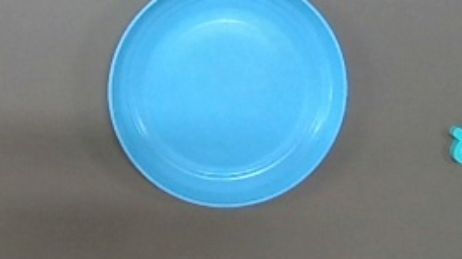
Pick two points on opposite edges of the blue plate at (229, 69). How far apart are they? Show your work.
True size ≈ 19.6 cm
Opposite edges: (109, 89), (346, 89)
Size in the image = 346 - 109 = 237 px
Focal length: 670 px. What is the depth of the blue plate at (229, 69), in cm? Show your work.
Depth = focal length · true size / size in the image = 670 · 19.6 / 237 = 55.4 cm
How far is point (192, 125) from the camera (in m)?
0.575
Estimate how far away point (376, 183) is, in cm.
59.2
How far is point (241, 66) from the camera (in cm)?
57.1
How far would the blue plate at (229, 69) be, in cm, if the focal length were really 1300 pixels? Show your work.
Depth = focal length · true size / size in the image = 1300 · 19.6 / 237 = 107.5 cm
